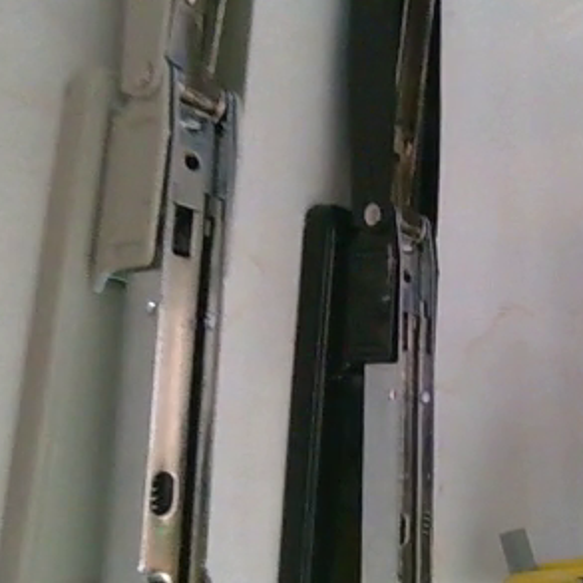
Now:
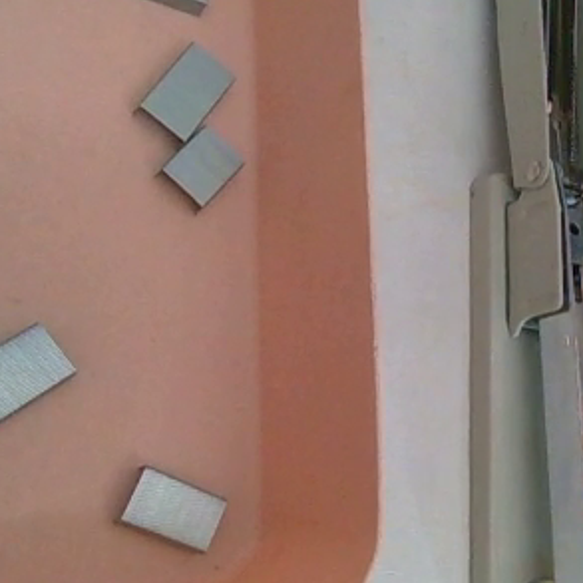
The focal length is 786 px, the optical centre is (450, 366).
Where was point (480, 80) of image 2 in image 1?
out of view
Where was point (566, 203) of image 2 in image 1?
[180, 126]
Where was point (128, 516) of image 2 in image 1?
out of view
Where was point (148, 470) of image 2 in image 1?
out of view
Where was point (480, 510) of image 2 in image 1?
[17, 516]
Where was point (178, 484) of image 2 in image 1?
out of view
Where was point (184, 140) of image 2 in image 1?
out of view
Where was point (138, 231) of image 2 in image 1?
out of view
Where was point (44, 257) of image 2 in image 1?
out of view
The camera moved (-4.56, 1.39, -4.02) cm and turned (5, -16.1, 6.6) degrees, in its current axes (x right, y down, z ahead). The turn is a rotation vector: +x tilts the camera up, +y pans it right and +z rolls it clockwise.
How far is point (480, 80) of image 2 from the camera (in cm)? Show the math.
In image 1: out of view, so can't triangulate
Estimated depth ≈ 24.6 cm
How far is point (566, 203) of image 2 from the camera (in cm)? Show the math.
In image 1: (180, 126)
Lens distortion: small
With the camera's turn undone = (180, 126) rotated by (-5, 16.1, -6.6) degrees = (394, 228)
Parallax in x = 394 − 566 = -172 px
Pixels from centre = 394 − 450 = -56 px
Depth = (focal length × move right − pixels from centre × move ahead) / parallax = (786 × (-4.56) − (-56) × (-4.02)) / (-172) = (-3584.16 − 225.12) / (-172) = -3809.28 / (-172) = 22.1 cm
